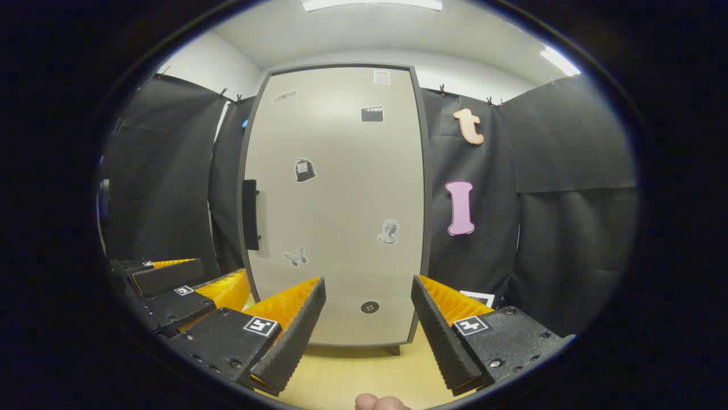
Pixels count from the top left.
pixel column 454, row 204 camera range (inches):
32.5
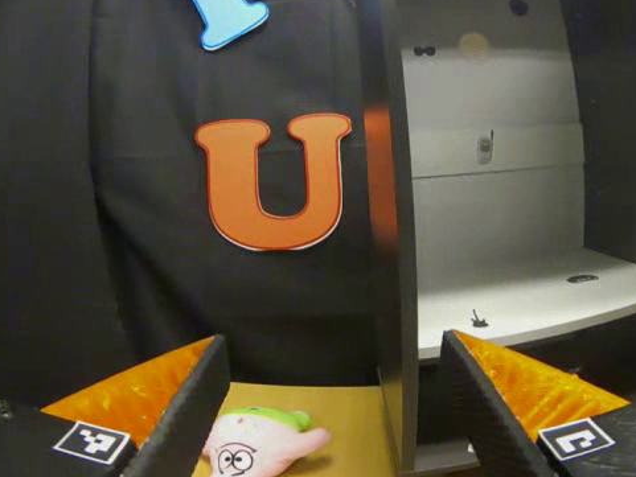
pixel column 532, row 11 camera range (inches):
19.5
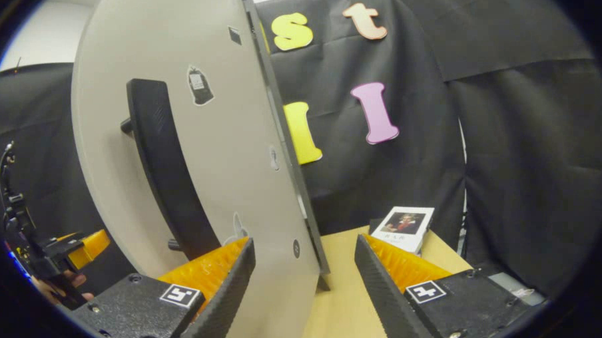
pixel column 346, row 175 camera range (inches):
37.6
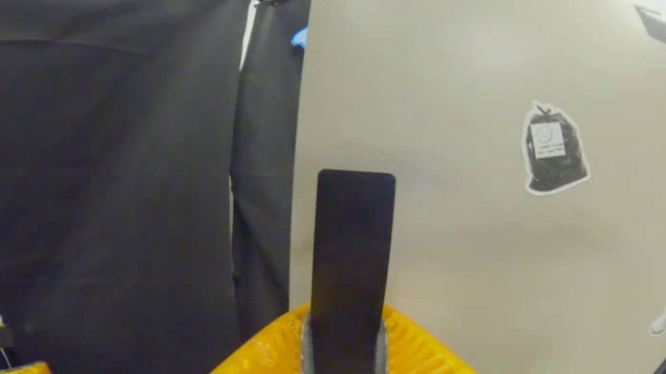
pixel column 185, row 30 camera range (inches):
31.1
